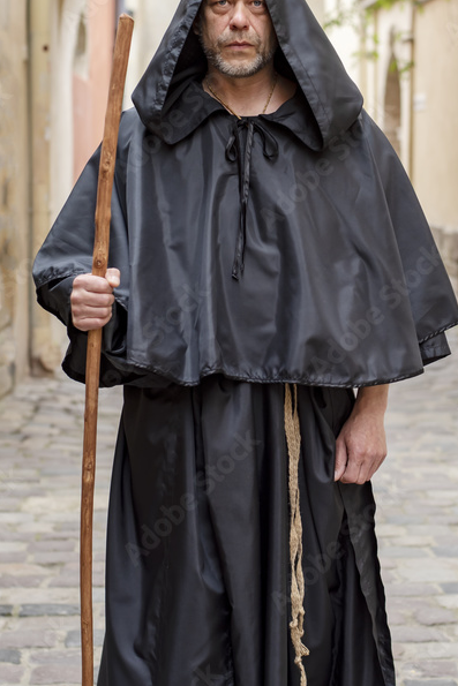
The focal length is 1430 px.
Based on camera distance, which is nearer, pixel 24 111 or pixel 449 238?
pixel 24 111

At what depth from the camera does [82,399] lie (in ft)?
32.2

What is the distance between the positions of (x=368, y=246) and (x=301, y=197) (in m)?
0.17

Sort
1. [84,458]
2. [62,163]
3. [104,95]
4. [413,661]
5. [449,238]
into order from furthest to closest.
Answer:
[104,95]
[449,238]
[62,163]
[413,661]
[84,458]

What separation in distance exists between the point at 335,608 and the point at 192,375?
0.62 meters

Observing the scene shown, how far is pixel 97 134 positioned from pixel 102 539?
46.3ft

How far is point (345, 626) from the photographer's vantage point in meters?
3.06

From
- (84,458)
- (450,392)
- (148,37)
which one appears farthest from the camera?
(148,37)

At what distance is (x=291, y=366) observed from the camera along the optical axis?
2899 mm

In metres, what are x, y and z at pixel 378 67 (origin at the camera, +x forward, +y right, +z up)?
(23.20, 2.42, 4.46)

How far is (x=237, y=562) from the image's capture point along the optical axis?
290 cm

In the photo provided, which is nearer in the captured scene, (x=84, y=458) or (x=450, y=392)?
(x=84, y=458)

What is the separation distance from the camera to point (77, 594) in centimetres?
520

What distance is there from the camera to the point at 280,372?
9.54 feet

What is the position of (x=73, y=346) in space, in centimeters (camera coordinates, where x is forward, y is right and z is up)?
(296, -32, -1)

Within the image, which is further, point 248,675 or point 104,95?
point 104,95

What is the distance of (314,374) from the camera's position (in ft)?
9.55

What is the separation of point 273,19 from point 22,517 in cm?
393

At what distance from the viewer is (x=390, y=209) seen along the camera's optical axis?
3097 millimetres

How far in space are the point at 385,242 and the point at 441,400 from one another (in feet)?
22.6

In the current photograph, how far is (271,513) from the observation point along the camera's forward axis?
2.95 meters

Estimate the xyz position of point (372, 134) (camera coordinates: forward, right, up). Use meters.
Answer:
(3.07, 0.31, 0.45)

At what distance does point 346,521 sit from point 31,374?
25.9 ft
